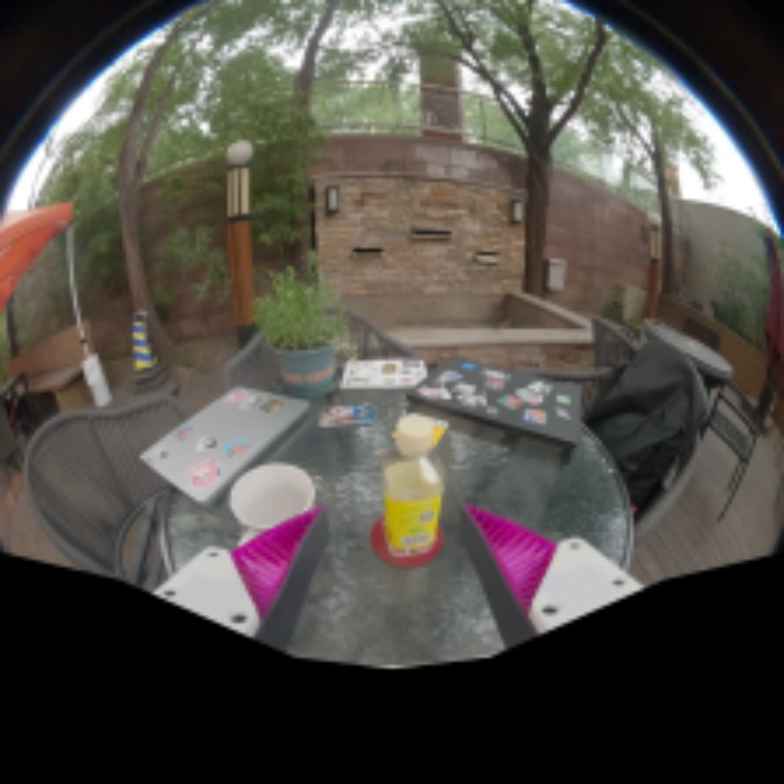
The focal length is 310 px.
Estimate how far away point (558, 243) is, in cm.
327.2
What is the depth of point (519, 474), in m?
0.447
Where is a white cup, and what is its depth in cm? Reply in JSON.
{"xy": [264, 495], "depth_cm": 31.3}
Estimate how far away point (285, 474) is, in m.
0.318
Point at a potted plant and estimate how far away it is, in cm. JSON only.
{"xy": [302, 323], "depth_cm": 59.1}
